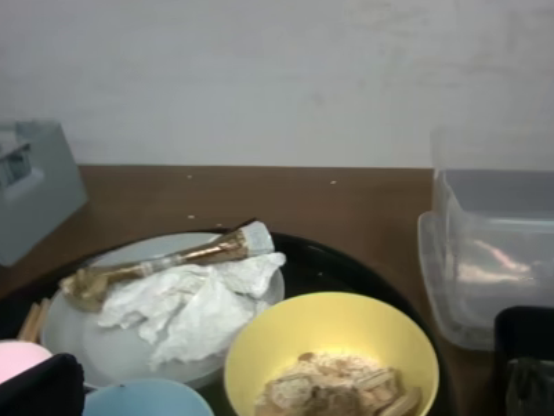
Who is nearer to the camera, the spot at pixel 253,261 or the spot at pixel 160,177? Tell me briefly. -> the spot at pixel 253,261
Who is nearer to the camera, the spot at pixel 440,231 or the spot at pixel 390,97? Tell me briefly. -> the spot at pixel 440,231
Who is nearer to the camera, the spot at pixel 297,172 or the spot at pixel 427,46? Tell me briefly. -> the spot at pixel 427,46
In this picture, how far from the camera is the spot at pixel 395,350? Answer in a sentence. -> I'd say 28.2 centimetres.
Report the point-to-point distance between the spot at pixel 253,261 and the spot at pixel 297,172. Tell me briefly. -> About 26.7 centimetres apart.
